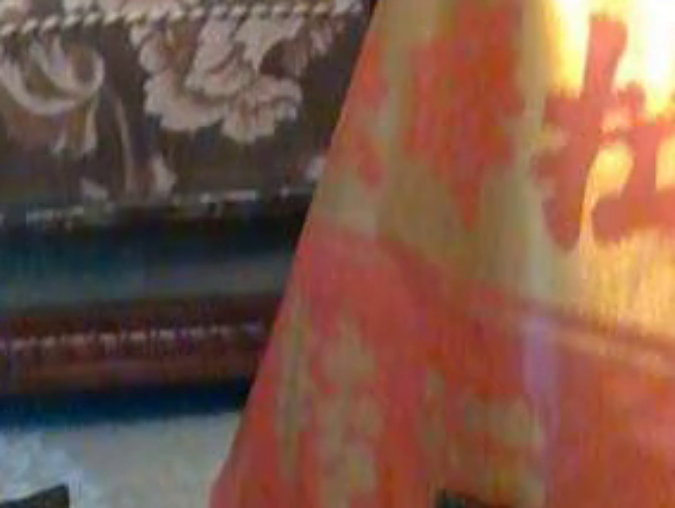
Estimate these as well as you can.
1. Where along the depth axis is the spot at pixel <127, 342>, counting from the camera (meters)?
0.998
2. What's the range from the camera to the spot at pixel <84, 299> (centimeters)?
99.1
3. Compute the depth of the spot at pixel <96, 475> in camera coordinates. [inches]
38.9
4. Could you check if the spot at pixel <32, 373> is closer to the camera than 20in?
No.
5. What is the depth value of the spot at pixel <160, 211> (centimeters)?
89.2
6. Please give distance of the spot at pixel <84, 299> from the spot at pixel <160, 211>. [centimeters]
18.1
